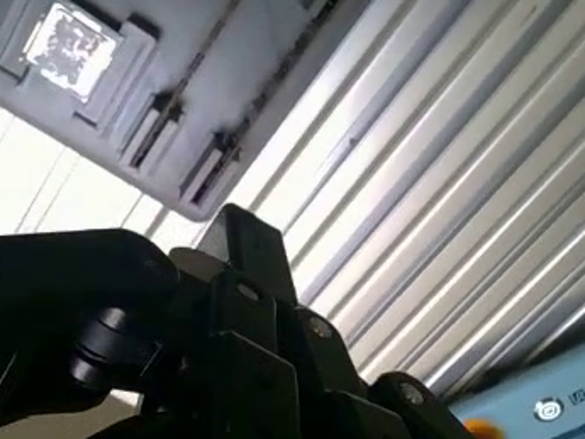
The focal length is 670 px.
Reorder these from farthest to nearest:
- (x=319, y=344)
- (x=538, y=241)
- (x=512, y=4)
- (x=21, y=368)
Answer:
(x=538, y=241) → (x=512, y=4) → (x=319, y=344) → (x=21, y=368)

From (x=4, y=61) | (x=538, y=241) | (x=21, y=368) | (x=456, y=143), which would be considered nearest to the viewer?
(x=21, y=368)

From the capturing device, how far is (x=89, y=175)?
0.36 metres

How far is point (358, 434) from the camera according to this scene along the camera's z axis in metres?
0.09

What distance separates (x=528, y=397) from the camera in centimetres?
40.2

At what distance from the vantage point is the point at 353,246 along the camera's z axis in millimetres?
389

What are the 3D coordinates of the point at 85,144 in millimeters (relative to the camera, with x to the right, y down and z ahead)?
(-107, -39, 340)

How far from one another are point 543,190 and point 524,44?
0.08 m

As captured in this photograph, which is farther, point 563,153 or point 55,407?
point 563,153

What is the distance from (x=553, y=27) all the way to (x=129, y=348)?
1.025 ft

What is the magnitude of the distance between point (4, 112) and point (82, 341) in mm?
277

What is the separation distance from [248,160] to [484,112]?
0.409ft

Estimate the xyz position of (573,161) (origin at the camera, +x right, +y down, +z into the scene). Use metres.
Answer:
(0.150, -0.030, 0.380)

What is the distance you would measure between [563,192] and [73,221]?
0.27m

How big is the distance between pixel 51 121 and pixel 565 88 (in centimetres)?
26.2

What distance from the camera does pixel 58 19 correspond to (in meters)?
0.31

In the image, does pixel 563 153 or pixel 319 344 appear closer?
pixel 319 344

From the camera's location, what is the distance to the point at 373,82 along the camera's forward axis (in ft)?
1.16

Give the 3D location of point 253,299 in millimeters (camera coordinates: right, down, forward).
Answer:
(-7, 14, 118)

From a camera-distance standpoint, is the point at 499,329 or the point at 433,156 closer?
the point at 433,156

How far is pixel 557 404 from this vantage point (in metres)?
0.40

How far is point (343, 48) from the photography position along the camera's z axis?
1.129 ft

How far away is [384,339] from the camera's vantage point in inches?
16.39
